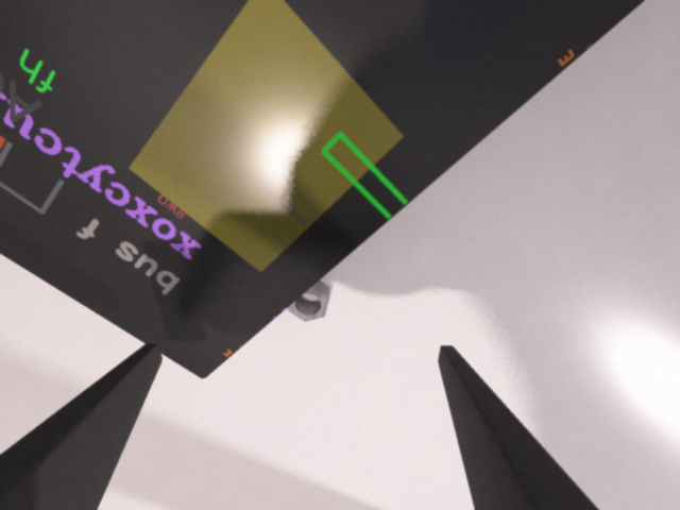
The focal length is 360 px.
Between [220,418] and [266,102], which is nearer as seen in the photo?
[266,102]

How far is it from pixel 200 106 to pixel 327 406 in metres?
0.15

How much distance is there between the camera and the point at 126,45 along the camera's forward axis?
87 millimetres

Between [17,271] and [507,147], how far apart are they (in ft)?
0.66

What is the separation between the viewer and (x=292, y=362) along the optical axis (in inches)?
6.86

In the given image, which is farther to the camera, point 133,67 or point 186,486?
point 186,486

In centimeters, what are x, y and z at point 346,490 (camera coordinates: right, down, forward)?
(0.4, 14.8, 22.5)

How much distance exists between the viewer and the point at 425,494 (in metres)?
0.23

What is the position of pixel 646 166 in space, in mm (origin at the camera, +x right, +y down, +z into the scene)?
(108, -31, 126)

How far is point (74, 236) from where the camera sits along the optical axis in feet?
0.37

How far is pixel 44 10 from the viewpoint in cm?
8.4

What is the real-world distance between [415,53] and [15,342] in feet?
0.70

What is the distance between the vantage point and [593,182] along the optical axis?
0.13m

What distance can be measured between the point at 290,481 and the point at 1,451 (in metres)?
0.17

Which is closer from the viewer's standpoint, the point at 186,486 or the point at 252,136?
the point at 252,136

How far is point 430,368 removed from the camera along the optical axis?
17.4 cm

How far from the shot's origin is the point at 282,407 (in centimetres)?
19.0
